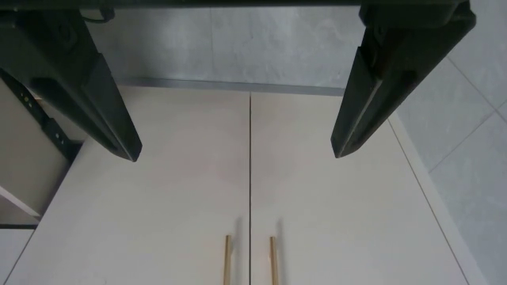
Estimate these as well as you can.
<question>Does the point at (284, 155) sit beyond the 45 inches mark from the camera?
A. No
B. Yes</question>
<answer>A</answer>
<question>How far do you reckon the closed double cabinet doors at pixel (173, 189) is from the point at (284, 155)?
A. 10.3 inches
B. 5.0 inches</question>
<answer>A</answer>
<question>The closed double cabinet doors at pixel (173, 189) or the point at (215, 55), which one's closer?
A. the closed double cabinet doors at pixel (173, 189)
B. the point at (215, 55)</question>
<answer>A</answer>
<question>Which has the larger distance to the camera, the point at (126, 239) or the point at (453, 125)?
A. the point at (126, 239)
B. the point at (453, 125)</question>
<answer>B</answer>
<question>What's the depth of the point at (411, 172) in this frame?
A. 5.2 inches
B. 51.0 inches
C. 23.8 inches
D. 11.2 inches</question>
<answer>C</answer>
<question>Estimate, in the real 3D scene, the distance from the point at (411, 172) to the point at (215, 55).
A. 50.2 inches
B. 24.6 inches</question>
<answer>B</answer>
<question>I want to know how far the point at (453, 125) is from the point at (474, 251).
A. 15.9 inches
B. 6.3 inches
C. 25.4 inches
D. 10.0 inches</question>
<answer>D</answer>
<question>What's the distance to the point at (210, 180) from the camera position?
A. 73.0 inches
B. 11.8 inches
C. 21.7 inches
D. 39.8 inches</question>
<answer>C</answer>
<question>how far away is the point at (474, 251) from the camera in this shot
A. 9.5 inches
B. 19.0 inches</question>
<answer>B</answer>
